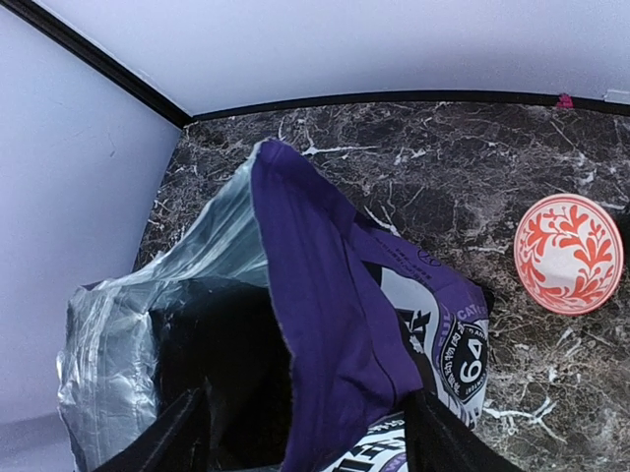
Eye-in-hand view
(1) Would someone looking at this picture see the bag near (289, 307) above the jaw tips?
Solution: Yes.
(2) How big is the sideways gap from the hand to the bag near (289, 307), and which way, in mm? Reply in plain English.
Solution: Something like 4 mm to the left.
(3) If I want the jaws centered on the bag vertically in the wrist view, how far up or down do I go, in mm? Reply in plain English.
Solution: Approximately 39 mm up.
